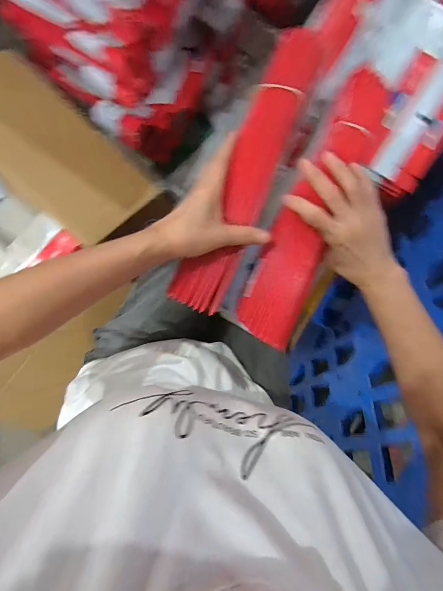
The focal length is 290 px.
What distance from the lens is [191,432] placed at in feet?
0.637

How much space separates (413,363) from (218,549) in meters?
0.301

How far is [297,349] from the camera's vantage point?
2.933 feet

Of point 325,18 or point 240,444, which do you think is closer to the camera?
point 240,444

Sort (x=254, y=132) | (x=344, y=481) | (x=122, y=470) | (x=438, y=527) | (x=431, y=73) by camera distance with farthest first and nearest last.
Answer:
1. (x=431, y=73)
2. (x=254, y=132)
3. (x=438, y=527)
4. (x=344, y=481)
5. (x=122, y=470)

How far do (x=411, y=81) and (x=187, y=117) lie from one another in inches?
18.45

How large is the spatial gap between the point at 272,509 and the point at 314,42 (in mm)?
457

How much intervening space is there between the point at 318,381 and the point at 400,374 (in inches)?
16.75

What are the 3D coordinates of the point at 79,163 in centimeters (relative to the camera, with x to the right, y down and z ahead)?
(-24.7, -22.9, 50.7)

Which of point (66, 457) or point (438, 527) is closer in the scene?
point (66, 457)

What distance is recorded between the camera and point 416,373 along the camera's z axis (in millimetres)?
339

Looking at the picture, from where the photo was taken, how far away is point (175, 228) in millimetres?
312

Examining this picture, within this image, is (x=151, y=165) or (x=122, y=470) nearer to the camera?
(x=122, y=470)

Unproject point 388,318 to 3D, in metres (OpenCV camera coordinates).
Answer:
(0.204, 0.028, 0.355)

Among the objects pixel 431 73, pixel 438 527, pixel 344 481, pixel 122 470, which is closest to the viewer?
pixel 122 470

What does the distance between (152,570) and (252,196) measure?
329 millimetres

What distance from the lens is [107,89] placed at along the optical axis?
1.823 feet

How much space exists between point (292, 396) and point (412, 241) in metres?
0.502

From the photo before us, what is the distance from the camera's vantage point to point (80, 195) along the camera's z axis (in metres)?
0.495

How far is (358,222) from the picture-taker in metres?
0.344

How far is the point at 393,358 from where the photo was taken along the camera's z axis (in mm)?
364

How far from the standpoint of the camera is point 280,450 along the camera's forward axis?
0.211 m

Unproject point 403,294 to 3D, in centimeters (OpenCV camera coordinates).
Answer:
(21.5, -0.1, 34.5)
